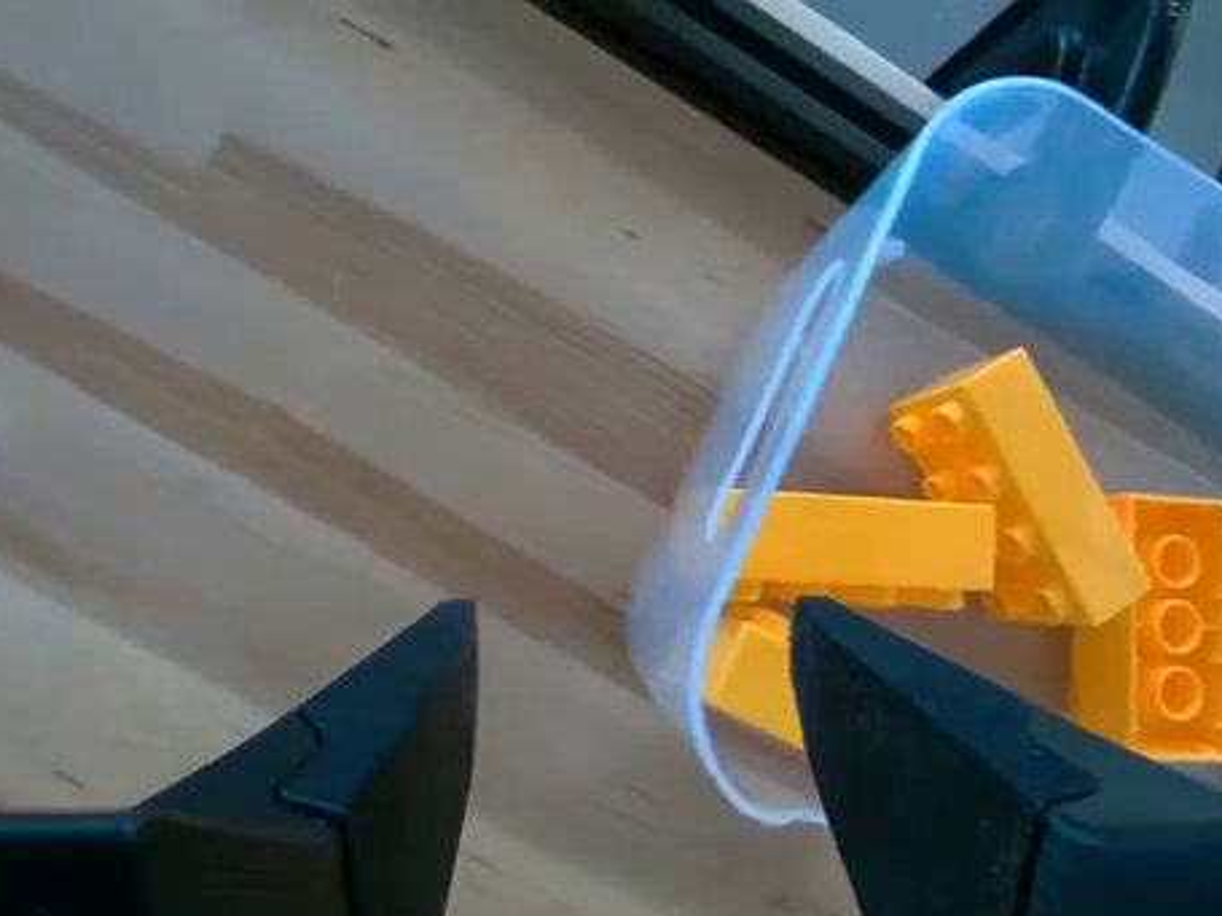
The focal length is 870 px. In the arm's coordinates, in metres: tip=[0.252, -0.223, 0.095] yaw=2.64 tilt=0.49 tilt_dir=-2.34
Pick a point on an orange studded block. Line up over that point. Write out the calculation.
Orange studded block: pixel (750, 694)
Spot straight below the gripper: (545, 610)
Offset right in the image ≈ 0.040 m
Offset up in the image ≈ -0.016 m
Image right, in the arm's axes = (cos(yaw), sin(yaw)) = (cos(2.64), sin(2.64)) = (-0.877, 0.481)
Image up, in the arm's axes = (-sin(yaw), cos(yaw)) = (-0.481, -0.877)
Move = offset right × image right + offset up × image up = 0.040 × (-0.877, 0.481) + (-0.016) × (-0.481, -0.877) = (-0.027, 0.033) m
New position = tip + move = (0.252, -0.223) + (-0.027, 0.033) = (0.225, -0.190) m
Length of the move = √((-0.027)² + 0.033²) = 0.043 m
Lined up before moving (within 0.02 m)? 0.043 ≥ 0.02, so no
